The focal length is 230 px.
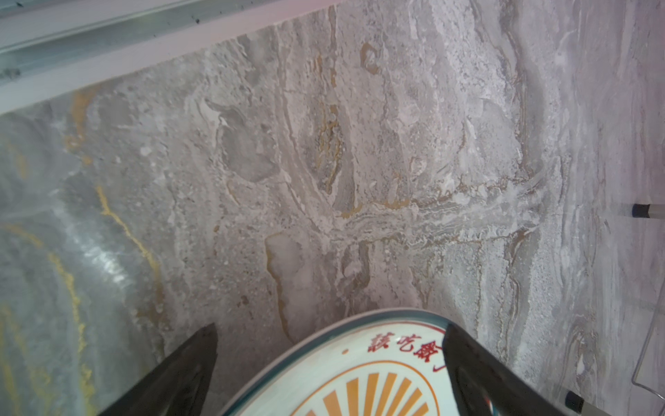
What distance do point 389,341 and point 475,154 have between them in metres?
0.129

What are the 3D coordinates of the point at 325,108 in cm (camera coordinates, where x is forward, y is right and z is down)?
(11.6, -0.2, -4.4)

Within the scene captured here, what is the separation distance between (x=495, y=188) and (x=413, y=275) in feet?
0.306

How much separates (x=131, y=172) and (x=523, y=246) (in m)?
0.262

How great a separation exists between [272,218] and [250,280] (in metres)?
0.027

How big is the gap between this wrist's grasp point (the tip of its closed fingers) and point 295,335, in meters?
0.028

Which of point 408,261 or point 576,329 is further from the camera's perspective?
point 576,329

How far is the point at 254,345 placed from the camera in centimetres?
10.7

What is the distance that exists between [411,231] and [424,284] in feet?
0.116

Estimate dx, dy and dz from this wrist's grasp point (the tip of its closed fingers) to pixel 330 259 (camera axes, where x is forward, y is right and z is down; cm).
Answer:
(2.6, 0.1, -2.4)

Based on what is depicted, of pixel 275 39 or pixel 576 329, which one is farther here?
pixel 576 329

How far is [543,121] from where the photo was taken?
19.5 centimetres

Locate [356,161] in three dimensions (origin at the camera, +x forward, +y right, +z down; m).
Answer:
(0.124, 0.014, -0.021)

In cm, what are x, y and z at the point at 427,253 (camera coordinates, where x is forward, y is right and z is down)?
(14.9, 6.2, 3.0)

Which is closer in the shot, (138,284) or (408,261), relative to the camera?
(138,284)

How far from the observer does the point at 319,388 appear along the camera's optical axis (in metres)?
0.106

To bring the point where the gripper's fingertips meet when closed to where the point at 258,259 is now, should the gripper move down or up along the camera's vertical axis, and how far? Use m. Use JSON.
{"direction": "up", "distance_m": 0.028}

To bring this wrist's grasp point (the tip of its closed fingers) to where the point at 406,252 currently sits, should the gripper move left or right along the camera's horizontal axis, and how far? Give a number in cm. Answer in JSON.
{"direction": "right", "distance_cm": 4.7}

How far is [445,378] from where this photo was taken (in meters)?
0.139

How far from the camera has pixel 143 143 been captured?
0.087 metres

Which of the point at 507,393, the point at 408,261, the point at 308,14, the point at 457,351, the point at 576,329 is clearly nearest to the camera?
the point at 507,393

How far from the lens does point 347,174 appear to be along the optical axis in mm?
122

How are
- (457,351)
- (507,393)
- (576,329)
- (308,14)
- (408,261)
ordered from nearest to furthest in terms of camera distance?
1. (507,393)
2. (457,351)
3. (308,14)
4. (408,261)
5. (576,329)

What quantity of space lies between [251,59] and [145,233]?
7.9 centimetres

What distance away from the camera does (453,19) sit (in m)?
0.147

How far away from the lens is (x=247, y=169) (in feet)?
0.336

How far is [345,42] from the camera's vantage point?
11.8 centimetres
